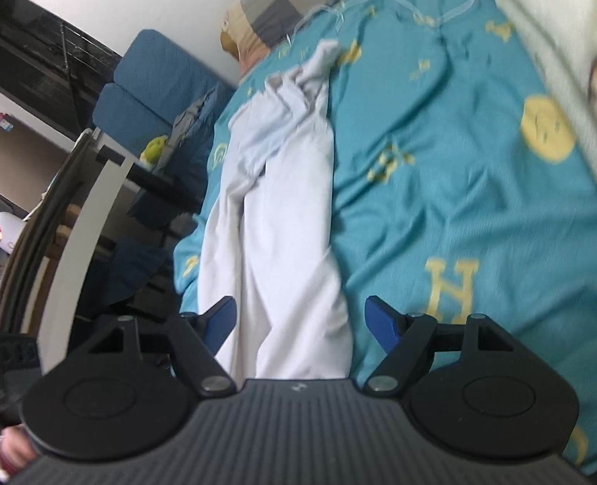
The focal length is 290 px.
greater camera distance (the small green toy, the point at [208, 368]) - The small green toy
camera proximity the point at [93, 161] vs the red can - Red can not found
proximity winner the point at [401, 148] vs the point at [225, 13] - The point at [401, 148]
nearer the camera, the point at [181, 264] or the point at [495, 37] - The point at [495, 37]
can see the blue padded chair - YES
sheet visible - YES
